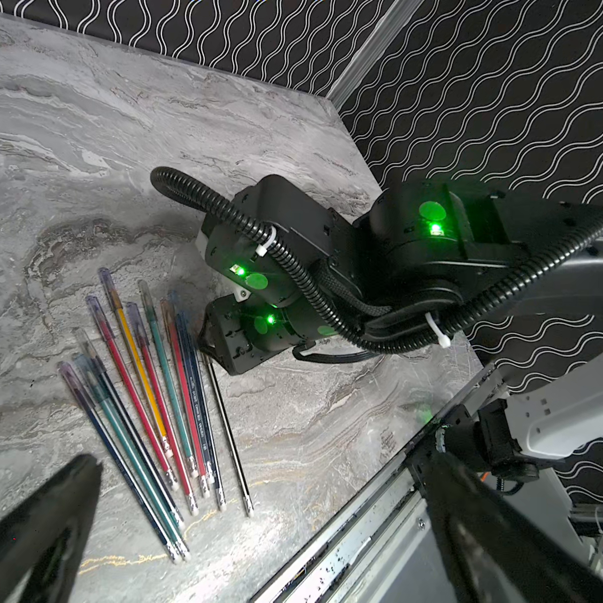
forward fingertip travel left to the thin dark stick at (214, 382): 227 mm
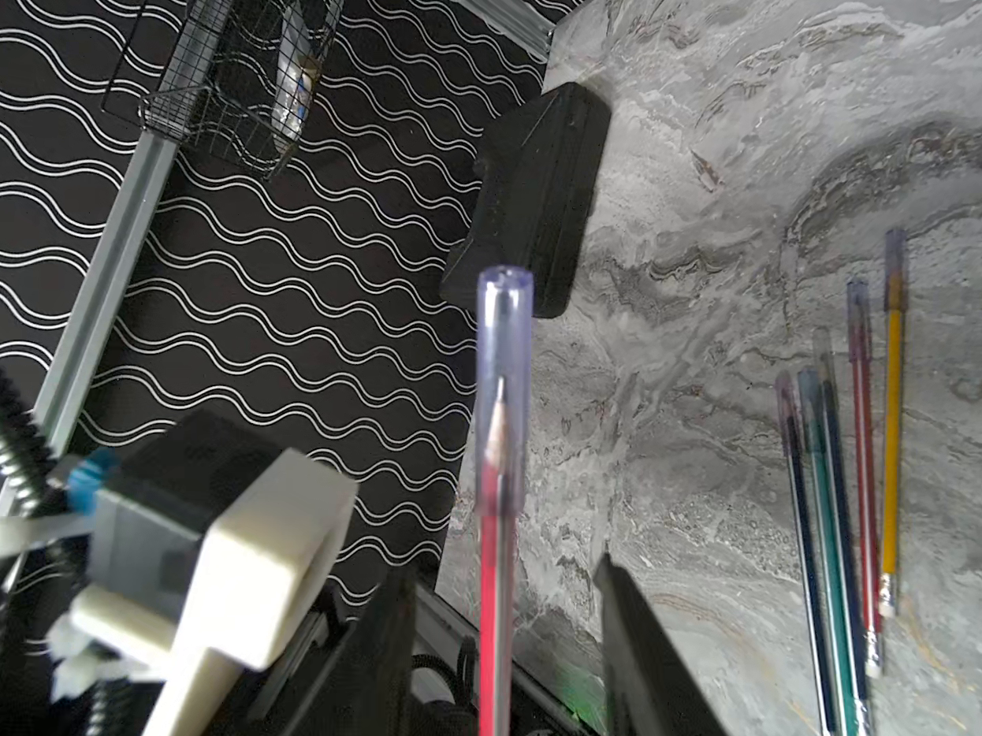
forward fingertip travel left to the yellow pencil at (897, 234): 231 mm
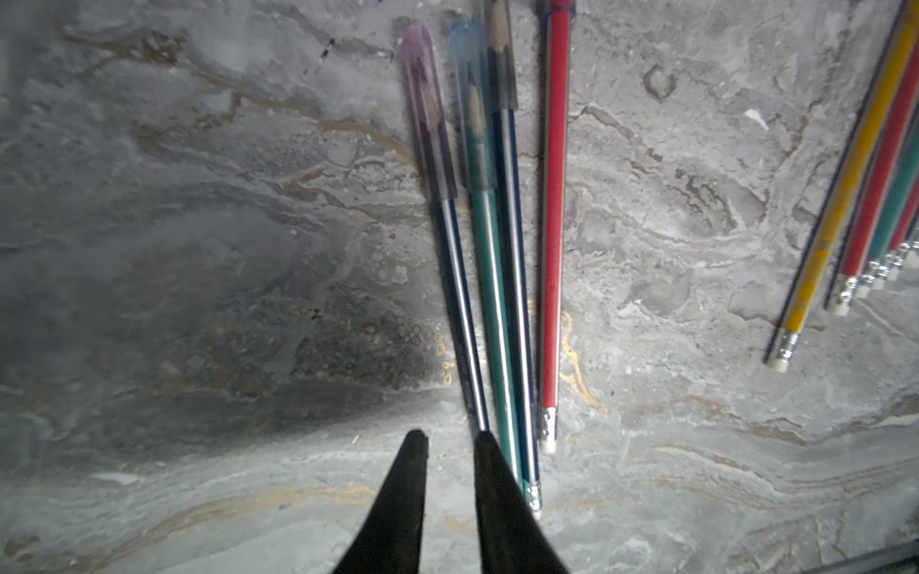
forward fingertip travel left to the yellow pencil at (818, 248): 75 mm
